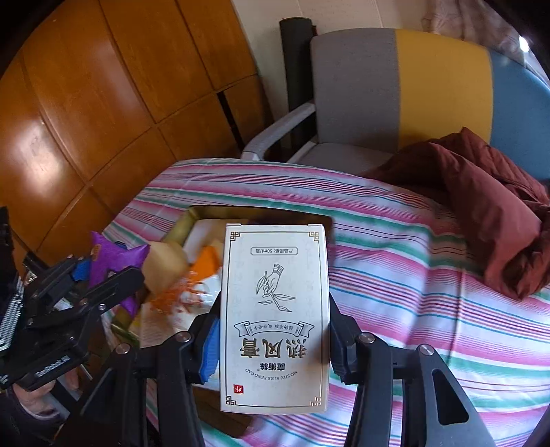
Can you tell me which is farther away, the spot at pixel [149, 92] or the spot at pixel [199, 221]? Answer: That would be the spot at pixel [149, 92].
How far does the camera sit from the white carton seen at [275, 309]? Answer in inches. Roughly is fine. Answer: It's roughly 4 in from the lens.
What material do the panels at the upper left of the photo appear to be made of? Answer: The panels appear to be made of polished wood.
Tell me how far into the scene the spot at pixel [376, 296] sits, measured from the camera. Answer in inches. Roughly is fine. Answer: It's roughly 9 in from the lens.
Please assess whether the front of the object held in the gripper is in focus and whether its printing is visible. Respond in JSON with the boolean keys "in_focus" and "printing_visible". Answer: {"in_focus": true, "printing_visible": true}
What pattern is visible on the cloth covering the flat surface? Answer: The cloth has a pattern of multicoloured stripes.
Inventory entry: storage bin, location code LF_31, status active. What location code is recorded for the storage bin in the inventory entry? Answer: LF_31
So how far away from us is the spot at pixel [251, 250] in this picture? Answer in inches. Roughly is fine. Answer: I'd say 4 in.
